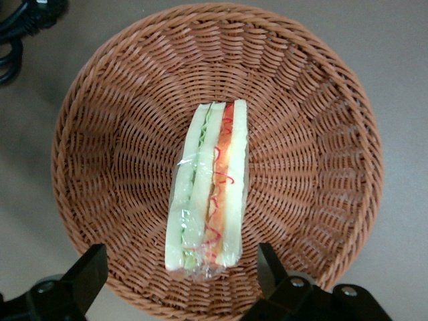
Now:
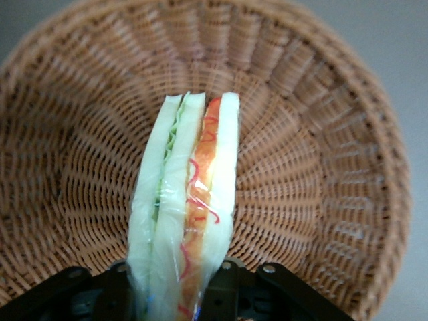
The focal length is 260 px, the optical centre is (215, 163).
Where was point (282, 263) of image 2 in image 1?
[285, 223]
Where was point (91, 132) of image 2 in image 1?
[137, 118]
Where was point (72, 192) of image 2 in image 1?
[122, 164]
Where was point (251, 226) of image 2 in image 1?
[260, 191]
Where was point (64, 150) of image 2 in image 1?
[117, 133]
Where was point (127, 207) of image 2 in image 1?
[164, 176]
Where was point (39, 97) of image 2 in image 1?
[102, 92]
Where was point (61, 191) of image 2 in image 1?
[113, 164]
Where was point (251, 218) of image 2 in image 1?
[260, 185]
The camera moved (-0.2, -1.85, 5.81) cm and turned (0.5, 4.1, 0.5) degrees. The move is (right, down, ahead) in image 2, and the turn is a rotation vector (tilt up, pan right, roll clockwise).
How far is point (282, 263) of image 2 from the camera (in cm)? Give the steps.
Same point in image 1: (285, 223)
Lens distortion: small
Corrected for the turn = (285, 223) rotated by (-0.5, -4.1, -0.5) degrees = (266, 224)
Disparity in y = 224 - 263 = -39 px
Pixels from centre = 224 - 163 = 61 px
Depth = (focal length · move down - pixels from centre · move ahead) / disparity = (260 · (-1.85) - 61 · 5.81) / (-39) = (-481 - 354.41) / (-39) = -835.41 / (-39) = 21.4 cm
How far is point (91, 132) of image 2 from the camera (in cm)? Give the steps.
Same point in image 1: (137, 118)
Lens distortion: small
Corrected for the turn = (137, 118) rotated by (-0.5, -4.1, -0.5) degrees = (116, 120)
Disparity in x = 116 - 91 = 25 px
Pixels from centre = 116 - 215 = -99 px
Depth = (focal length · move right - pixels from centre · move ahead) / disparity = (260 · (-0.2) - (-99) · 5.81) / 25 = (-52 - (-575.19)) / 25 = 523.19 / 25 = 20.9 cm
